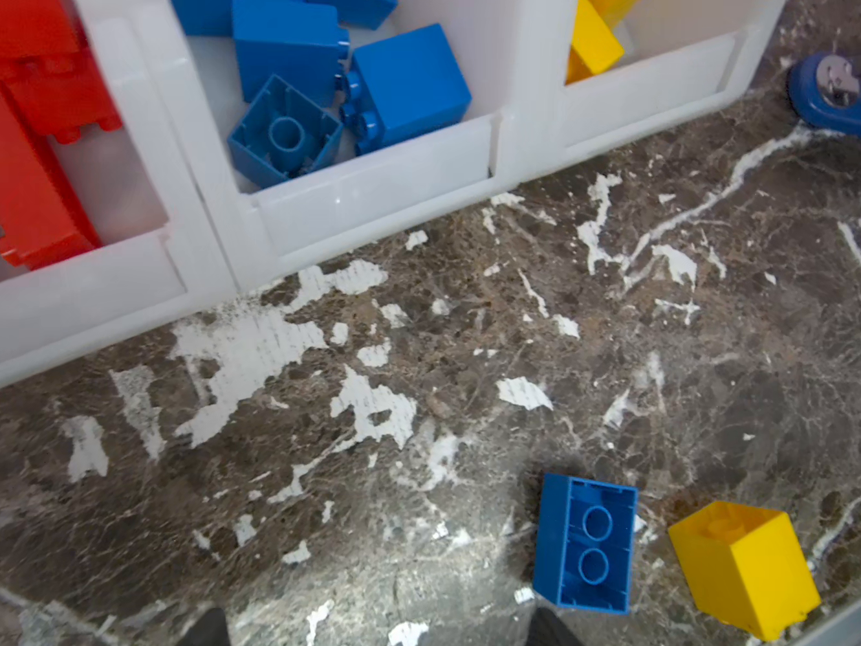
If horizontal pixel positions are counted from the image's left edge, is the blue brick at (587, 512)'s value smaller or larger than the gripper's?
larger
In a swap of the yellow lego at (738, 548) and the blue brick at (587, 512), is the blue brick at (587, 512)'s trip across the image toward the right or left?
right
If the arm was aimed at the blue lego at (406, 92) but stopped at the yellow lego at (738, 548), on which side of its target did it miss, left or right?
right
